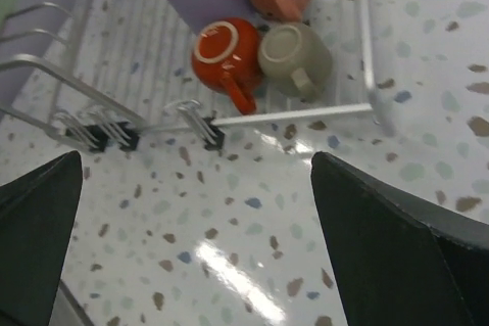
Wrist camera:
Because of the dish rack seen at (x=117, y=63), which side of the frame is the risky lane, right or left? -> Left
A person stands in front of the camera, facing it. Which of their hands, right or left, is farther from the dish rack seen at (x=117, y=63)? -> Left
